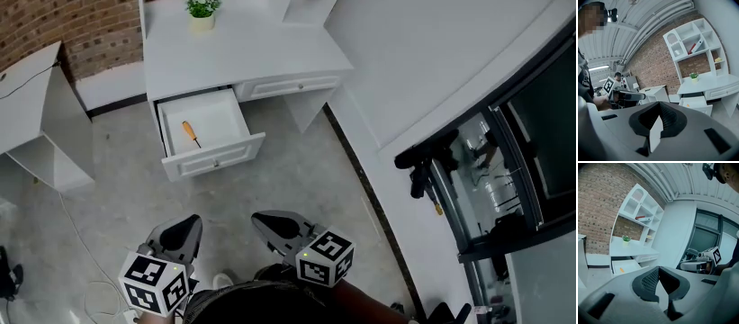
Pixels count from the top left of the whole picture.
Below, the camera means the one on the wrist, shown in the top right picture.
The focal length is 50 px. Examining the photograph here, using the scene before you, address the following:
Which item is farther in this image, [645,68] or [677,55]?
[645,68]

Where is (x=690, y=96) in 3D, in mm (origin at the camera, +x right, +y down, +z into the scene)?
(598, 302, 779)

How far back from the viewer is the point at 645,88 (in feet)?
6.34

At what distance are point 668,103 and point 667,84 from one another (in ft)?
4.66

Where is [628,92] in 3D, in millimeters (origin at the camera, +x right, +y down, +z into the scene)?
(-109, 45, 155)

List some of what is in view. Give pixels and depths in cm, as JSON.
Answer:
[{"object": "drawer", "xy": [696, 102], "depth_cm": 54.8}]

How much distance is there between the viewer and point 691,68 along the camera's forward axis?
0.97 metres

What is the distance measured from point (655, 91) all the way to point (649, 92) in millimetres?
242

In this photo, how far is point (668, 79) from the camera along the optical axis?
1.40m

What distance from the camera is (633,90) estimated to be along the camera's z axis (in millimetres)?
2118

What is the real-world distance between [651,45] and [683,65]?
121.6 centimetres

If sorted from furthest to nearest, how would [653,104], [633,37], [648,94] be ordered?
[633,37] → [648,94] → [653,104]

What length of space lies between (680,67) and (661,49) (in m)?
0.78

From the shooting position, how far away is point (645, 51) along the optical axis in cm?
160.9

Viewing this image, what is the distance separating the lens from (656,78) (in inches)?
65.93

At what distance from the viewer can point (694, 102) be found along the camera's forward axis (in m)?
0.56

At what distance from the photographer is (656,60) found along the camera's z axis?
4.770ft

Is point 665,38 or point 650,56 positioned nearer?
point 665,38
